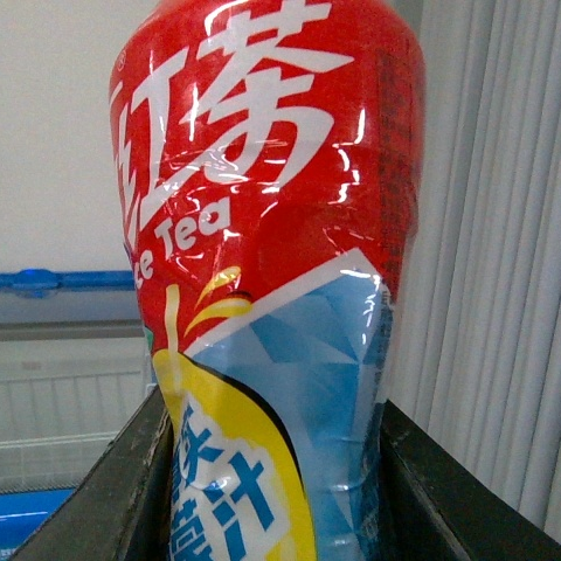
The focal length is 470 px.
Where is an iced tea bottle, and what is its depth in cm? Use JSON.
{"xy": [275, 234], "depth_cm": 6.6}
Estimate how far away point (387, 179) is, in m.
0.069
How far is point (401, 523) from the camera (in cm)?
7.3
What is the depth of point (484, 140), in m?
0.607
